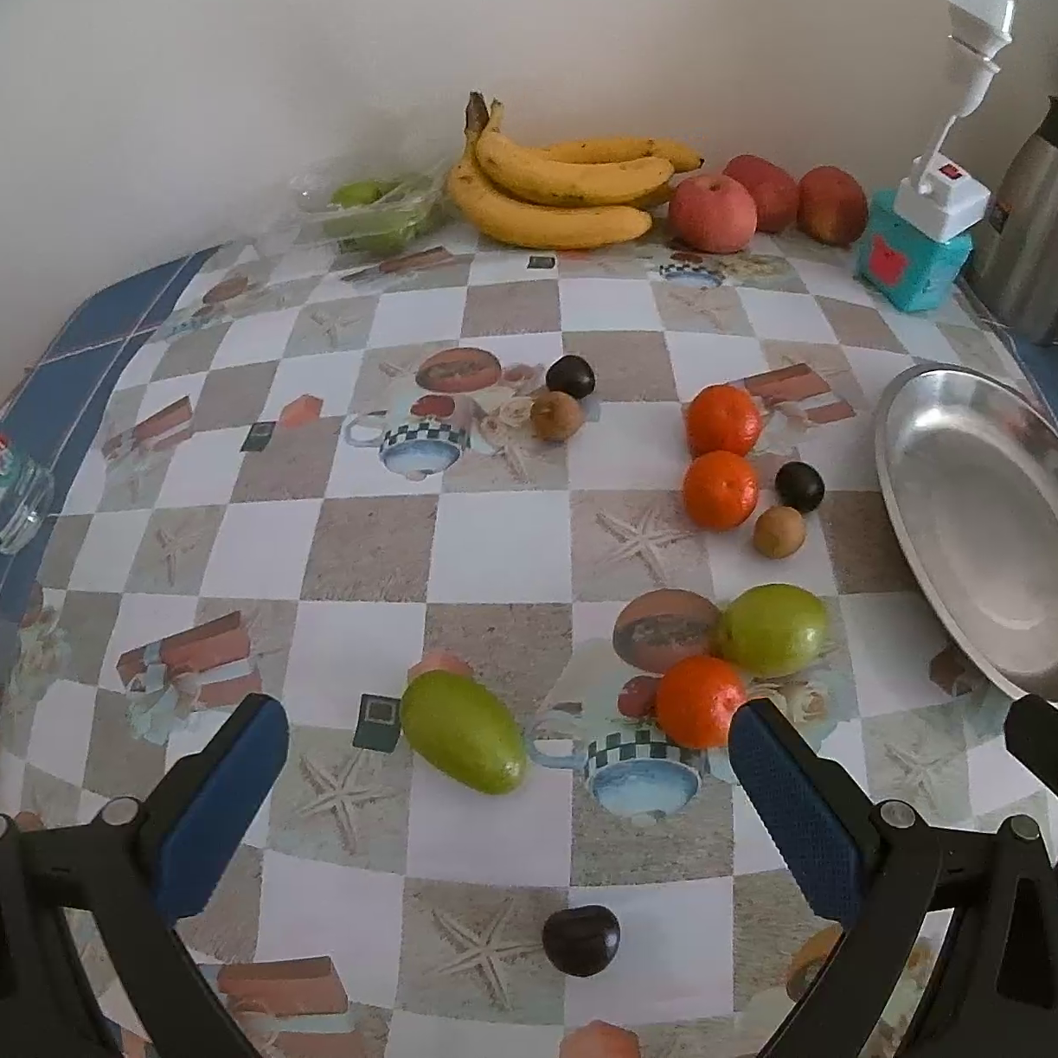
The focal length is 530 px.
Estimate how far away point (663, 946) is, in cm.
15.9
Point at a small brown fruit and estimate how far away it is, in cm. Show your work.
Location: (554, 415)
Endpoints: (530, 416), (583, 416)
Apparent size = 583 - 530 = 53 px
Physical size ≈ 2.8 cm
Depth = focal length * physical size / apparent size = 530 * 2.8 / 53 = 28.0 cm
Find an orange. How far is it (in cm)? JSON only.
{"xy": [718, 485], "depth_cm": 22.8}
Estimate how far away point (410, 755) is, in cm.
21.2
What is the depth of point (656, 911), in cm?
16.8
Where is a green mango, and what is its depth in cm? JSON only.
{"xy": [453, 720], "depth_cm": 18.6}
